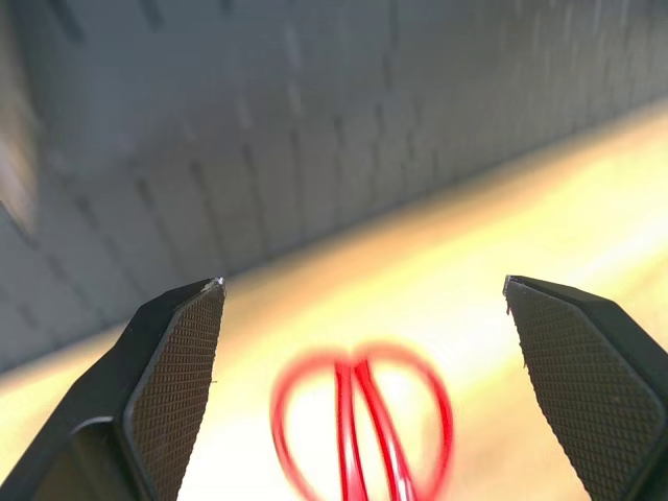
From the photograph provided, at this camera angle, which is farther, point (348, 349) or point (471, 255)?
point (471, 255)

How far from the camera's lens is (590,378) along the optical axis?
0.231 feet

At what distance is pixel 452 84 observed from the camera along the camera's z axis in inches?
8.58

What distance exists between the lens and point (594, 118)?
1.035 ft

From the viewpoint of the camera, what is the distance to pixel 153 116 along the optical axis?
15.6 centimetres

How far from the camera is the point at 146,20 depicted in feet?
0.43

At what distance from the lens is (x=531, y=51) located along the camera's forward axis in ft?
0.75

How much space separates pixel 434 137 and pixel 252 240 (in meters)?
0.12

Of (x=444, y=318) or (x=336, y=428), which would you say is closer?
(x=336, y=428)

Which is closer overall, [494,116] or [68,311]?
[68,311]

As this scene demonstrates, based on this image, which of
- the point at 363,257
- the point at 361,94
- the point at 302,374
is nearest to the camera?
the point at 361,94

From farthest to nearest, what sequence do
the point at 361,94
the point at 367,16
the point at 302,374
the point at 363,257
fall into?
1. the point at 363,257
2. the point at 302,374
3. the point at 361,94
4. the point at 367,16

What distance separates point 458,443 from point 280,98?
18.8 cm

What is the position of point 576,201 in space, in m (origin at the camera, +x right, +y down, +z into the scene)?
(0.186, -0.039, 0.315)

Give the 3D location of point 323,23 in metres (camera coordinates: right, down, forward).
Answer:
(-0.004, -0.090, 0.161)

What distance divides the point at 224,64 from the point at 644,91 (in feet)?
1.11

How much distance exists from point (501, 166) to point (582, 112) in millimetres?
74

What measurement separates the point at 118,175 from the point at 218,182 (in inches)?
1.69

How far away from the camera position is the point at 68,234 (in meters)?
0.18

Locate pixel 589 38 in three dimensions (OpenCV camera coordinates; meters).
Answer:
(0.153, -0.129, 0.244)

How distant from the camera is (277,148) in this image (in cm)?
19.5

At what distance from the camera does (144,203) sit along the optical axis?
0.18m
